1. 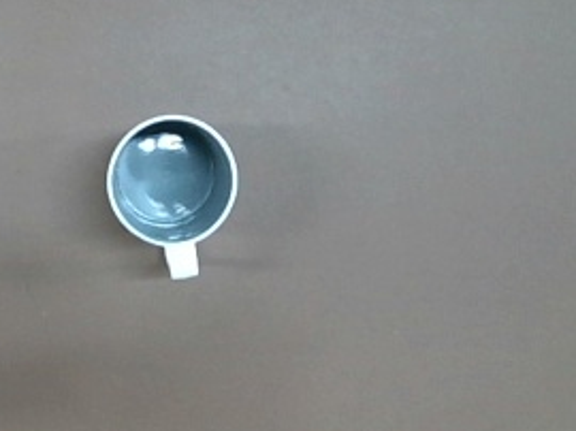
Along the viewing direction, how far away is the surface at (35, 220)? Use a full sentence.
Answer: The distance between the camera and the surface at (35, 220) comes out to 597 mm.
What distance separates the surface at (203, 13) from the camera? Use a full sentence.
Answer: From where the picture was taken, the surface at (203, 13) is about 605 mm away.
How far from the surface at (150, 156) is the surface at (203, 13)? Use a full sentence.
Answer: In the real scene, the surface at (203, 13) and the surface at (150, 156) are separated by 111 mm, point to point.
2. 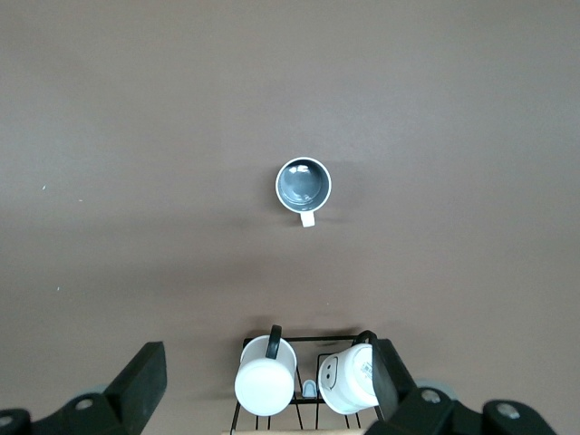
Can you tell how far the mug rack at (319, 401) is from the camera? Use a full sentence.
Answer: In this image, the depth of the mug rack at (319, 401) is roughly 574 mm.
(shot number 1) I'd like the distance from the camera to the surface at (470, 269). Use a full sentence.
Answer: From the lens, the surface at (470, 269) is about 659 mm away.
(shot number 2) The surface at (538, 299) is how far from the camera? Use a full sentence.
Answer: Relative to the camera, the surface at (538, 299) sits at a depth of 648 mm.
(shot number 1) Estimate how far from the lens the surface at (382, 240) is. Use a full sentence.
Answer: The z-distance from the camera to the surface at (382, 240) is 645 mm.
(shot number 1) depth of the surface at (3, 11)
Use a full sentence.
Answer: The distance between the camera and the surface at (3, 11) comes out to 579 mm.
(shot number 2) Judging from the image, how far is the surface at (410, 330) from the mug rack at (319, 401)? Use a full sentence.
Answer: The straight-line distance between the surface at (410, 330) and the mug rack at (319, 401) is 216 mm.
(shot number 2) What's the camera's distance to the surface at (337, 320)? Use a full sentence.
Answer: The camera depth at the surface at (337, 320) is 654 mm.
